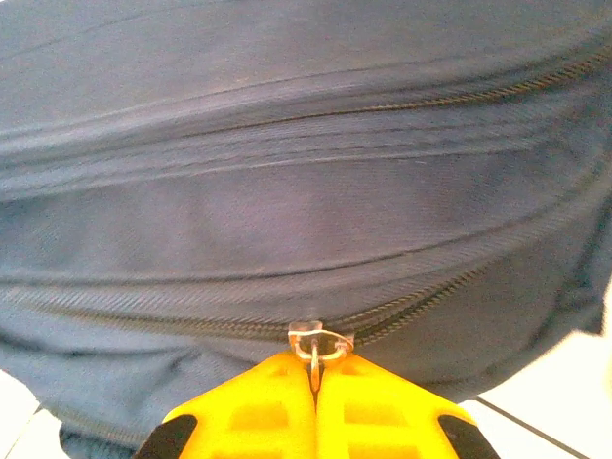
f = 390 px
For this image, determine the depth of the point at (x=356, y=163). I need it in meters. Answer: 0.109 m
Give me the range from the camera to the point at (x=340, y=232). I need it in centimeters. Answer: 10.3 cm
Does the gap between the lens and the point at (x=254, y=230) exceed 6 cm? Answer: Yes
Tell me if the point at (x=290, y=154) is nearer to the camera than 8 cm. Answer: No
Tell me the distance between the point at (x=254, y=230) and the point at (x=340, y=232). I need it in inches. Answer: 1.0 in
